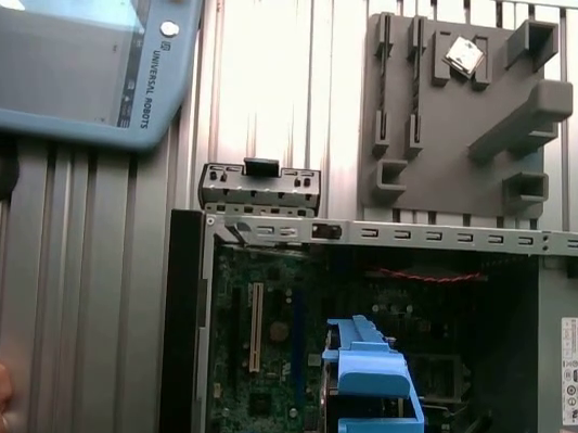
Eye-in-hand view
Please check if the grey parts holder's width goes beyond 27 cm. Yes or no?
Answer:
No
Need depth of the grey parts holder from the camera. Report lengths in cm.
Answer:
47.7
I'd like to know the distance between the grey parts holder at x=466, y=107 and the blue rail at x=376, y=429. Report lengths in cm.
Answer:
44.9
